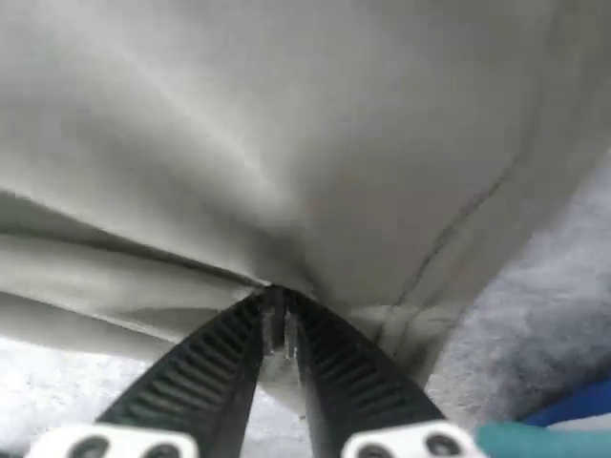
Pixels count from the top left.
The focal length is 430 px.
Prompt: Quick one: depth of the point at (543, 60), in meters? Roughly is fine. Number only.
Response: 0.08

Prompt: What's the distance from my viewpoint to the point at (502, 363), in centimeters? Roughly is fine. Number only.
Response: 14

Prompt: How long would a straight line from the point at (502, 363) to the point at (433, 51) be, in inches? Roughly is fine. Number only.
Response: 4

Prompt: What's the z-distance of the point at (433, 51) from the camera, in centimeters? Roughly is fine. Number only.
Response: 8

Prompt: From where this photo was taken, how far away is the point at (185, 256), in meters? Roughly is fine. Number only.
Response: 0.13

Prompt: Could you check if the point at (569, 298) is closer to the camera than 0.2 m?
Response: yes

